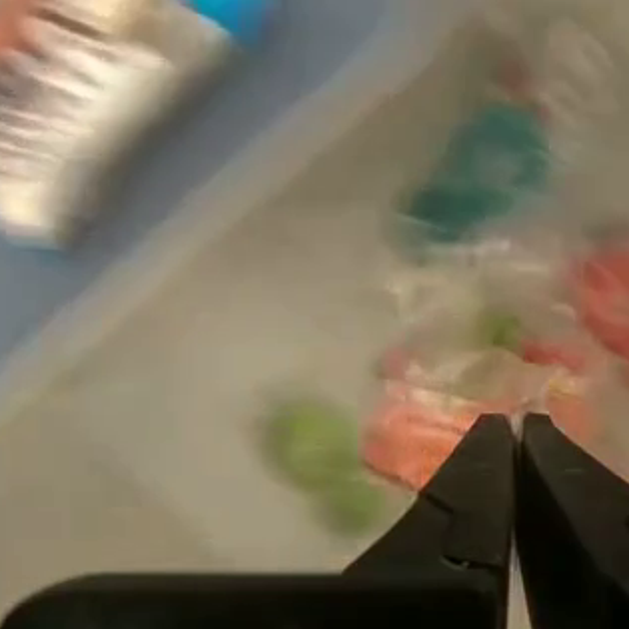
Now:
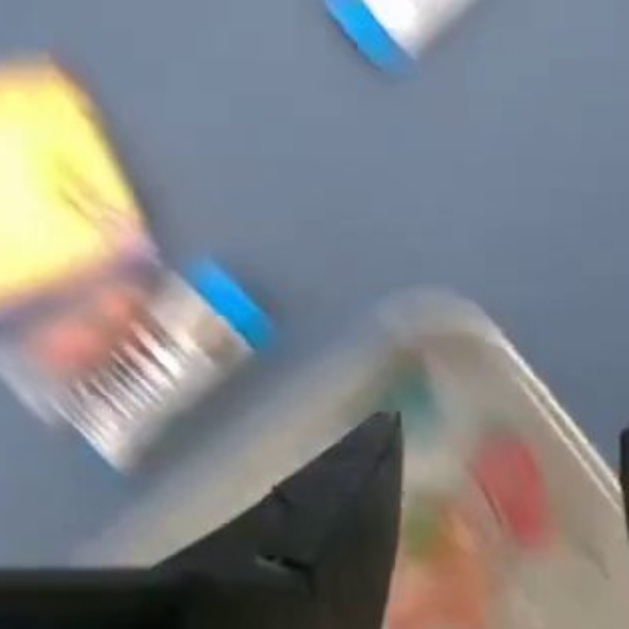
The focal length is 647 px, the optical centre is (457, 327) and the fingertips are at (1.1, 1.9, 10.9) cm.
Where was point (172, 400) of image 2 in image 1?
[102, 133]
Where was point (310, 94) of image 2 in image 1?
out of view
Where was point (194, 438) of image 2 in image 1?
[133, 204]
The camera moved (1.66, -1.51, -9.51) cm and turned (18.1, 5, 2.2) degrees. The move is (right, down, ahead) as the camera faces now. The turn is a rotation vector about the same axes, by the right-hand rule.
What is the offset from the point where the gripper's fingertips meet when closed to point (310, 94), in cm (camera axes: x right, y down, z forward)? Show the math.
In image 1: out of view, so can't triangulate
Estimated depth: about 25.0 cm
Right of the camera = (x - centre x) * depth / focal length = (310 - 457) * 25.0 / 647 = -5.7 cm
Down from the camera = (y - centre y) * depth / focal length = (94 - 327) * 25.0 / 647 = -9.0 cm
From the fingertips = (right, down, depth) - fingertips = (-5.7, -9.0, 25.0) - (1.1, 1.9, 10.9) = (-6.8, -10.9, 14.1) cm
If I closed now, would that point be between the fingertips? no
